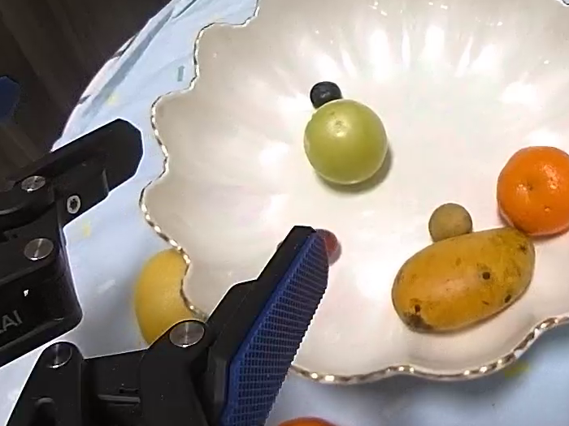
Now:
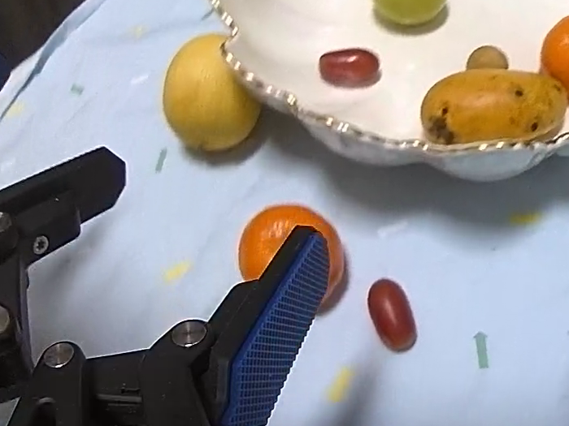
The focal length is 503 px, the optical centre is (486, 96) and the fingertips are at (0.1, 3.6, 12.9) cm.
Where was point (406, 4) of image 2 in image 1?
[347, 168]
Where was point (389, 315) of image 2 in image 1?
out of view
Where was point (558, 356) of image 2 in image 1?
out of view
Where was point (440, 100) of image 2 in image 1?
[410, 297]
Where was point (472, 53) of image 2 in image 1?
[431, 216]
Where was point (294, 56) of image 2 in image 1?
[247, 246]
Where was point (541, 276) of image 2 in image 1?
[543, 421]
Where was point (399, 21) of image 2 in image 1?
[345, 183]
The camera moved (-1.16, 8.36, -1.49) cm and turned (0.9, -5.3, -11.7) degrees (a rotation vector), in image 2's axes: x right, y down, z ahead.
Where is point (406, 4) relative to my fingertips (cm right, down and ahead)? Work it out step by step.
Same point in image 1: (347, 168)
Lens distortion: small
With the camera's turn undone = (347, 168) rotated by (-0.9, 5.3, 11.7) degrees = (383, 150)
Disparity in y = 150 − 4 = 146 px
Pixels from centre = 150 − 96 = 54 px
Depth = (focal length × move down − pixels from centre × move ahead) ÷ disparity = (503 × 8.36 − 54 × (-1.49)) ÷ 146 = (4205.08 − (-80.46)) ÷ 146 = 4285.54 ÷ 146 = 29.4 cm
Right of the camera ≈ -4.8 cm
Down from the camera ≈ -5.5 cm
From the fingertips = (right, down, depth) − fingertips = (-4.8, -5.5, 29.4) − (0.1, 3.6, 12.9) = (-4.9, -9.1, 16.5) cm
Would the fingertips close on that exact spot? no
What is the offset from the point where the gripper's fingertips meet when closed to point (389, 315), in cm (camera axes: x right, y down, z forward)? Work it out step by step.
Same point in image 1: out of view, so can't triangulate
Estimated depth ≈ 18.5 cm
Right of the camera ≈ -3.9 cm
Down from the camera ≈ 8.7 cm
From the fingertips = (right, down, depth) − fingertips = (-3.9, 8.7, 18.5) − (0.1, 3.6, 12.9) = (-4.0, 5.1, 5.6) cm
Would the fingertips close on that exact spot? no
